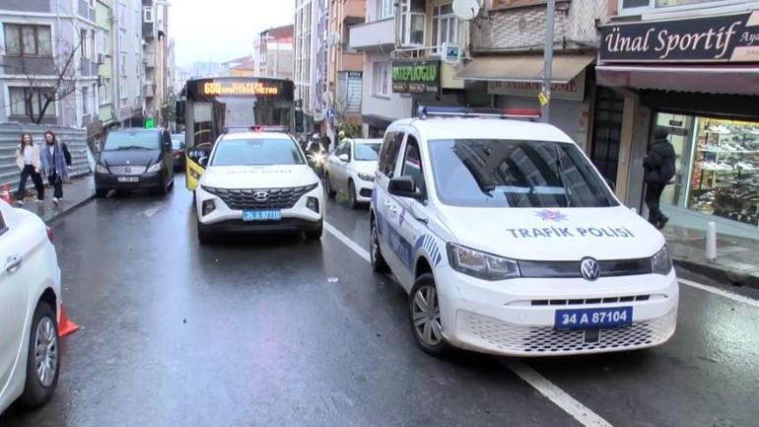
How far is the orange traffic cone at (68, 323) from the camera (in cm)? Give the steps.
Endpoints: (63, 306), (63, 337)
Actual size ~ 23.7 cm
Size in pixels = 337 - 306 = 31 px
Focal length ~ 660 px
Distance = focal length * actual size / size in pixels = 660 * 23.7 / 31 = 504.6 cm
